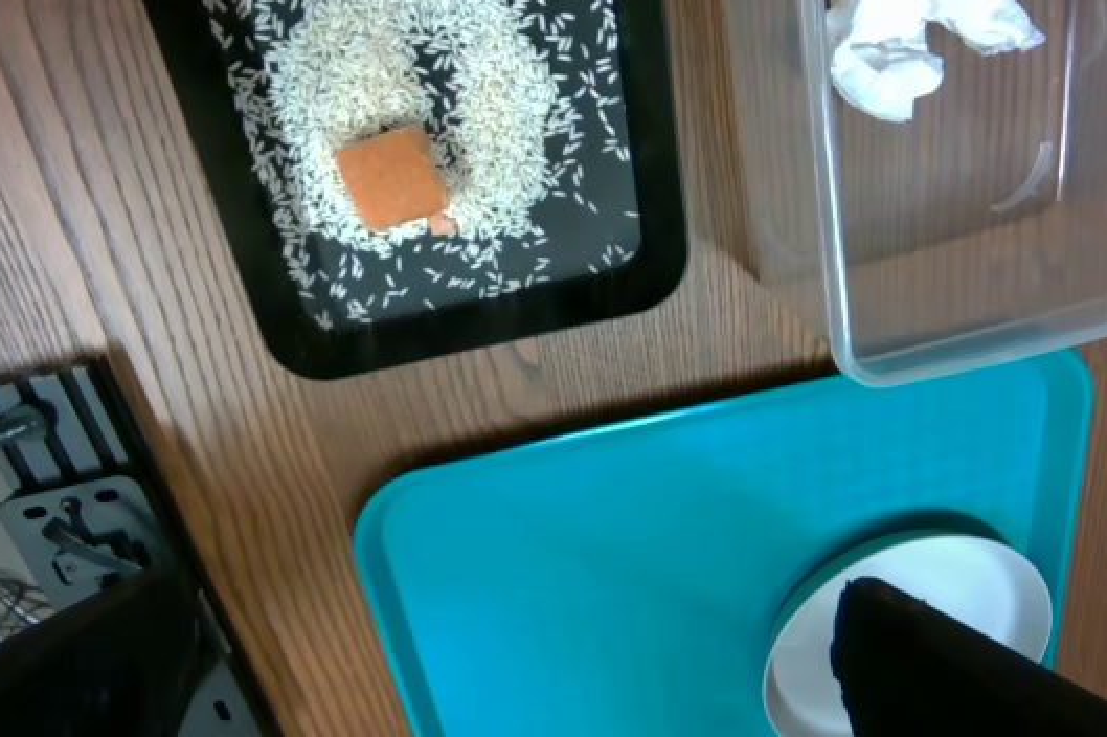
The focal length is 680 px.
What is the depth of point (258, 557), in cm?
37.3
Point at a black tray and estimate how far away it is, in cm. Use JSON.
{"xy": [342, 350], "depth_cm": 32.5}
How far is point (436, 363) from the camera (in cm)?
34.3
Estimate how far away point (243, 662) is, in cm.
39.6
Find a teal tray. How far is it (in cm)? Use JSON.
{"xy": [584, 560], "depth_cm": 39.3}
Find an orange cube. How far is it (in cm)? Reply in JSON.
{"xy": [394, 183], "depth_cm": 28.2}
